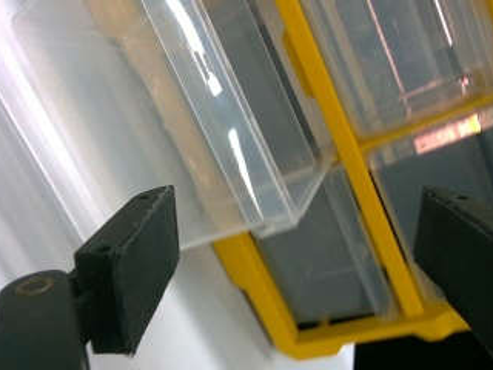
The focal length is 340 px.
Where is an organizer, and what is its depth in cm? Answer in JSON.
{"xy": [157, 134], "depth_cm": 23.0}
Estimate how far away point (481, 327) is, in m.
0.08
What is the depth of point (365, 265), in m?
0.22
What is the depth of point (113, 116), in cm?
19.8
